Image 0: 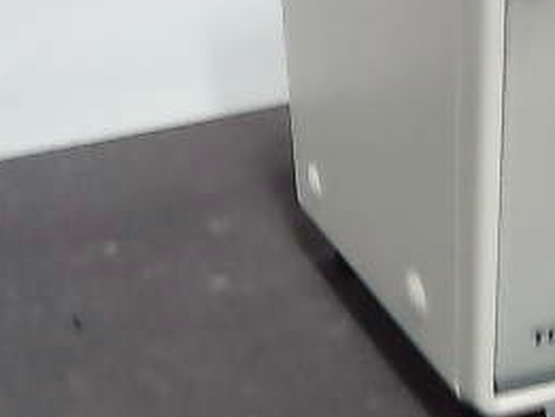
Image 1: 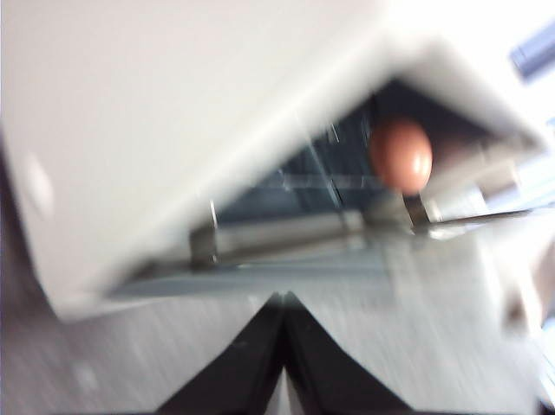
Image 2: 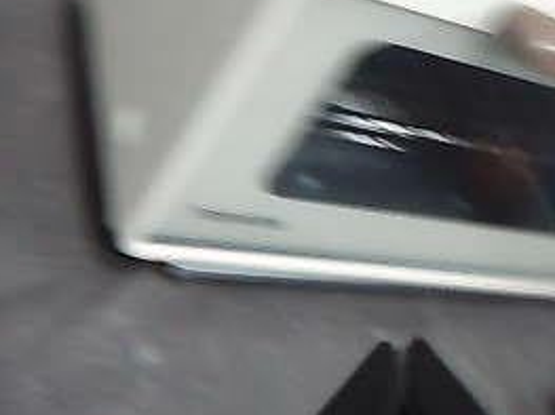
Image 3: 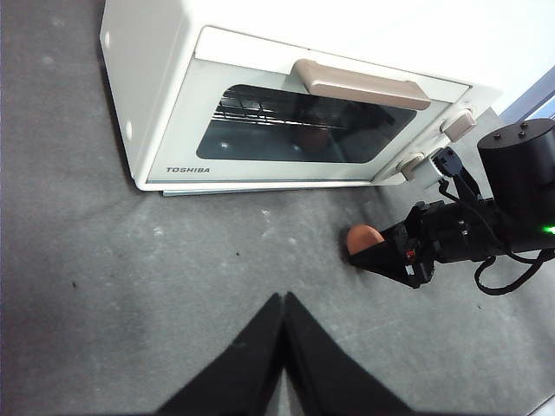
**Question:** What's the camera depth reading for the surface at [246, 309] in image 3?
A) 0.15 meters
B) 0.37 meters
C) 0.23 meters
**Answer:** B

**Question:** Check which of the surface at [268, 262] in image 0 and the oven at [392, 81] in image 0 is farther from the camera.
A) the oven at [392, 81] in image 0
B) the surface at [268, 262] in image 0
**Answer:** B

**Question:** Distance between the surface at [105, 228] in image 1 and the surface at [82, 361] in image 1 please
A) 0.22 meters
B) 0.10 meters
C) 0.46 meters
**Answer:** B

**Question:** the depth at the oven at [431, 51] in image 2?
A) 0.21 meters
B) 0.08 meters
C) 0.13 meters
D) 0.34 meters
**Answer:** D

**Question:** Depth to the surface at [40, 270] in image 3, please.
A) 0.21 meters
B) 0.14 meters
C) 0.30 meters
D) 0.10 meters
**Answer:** C

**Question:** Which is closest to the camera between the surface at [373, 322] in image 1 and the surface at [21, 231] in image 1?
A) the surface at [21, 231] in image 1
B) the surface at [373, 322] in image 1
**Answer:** A

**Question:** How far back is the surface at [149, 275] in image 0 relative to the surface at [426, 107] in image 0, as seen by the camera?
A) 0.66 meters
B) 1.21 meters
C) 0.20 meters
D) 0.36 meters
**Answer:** C

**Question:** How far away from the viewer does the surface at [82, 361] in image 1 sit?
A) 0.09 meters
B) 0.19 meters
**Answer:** B

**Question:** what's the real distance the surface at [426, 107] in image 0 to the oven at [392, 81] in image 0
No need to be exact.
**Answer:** 0.03 meters

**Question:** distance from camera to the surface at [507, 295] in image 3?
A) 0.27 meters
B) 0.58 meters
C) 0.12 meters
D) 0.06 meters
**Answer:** B

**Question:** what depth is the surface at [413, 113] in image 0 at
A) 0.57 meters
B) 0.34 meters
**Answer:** B

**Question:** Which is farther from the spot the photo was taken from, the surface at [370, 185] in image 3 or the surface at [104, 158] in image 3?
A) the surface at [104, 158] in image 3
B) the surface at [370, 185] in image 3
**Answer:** B

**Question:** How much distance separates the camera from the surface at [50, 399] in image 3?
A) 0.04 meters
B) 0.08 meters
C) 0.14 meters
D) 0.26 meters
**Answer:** D

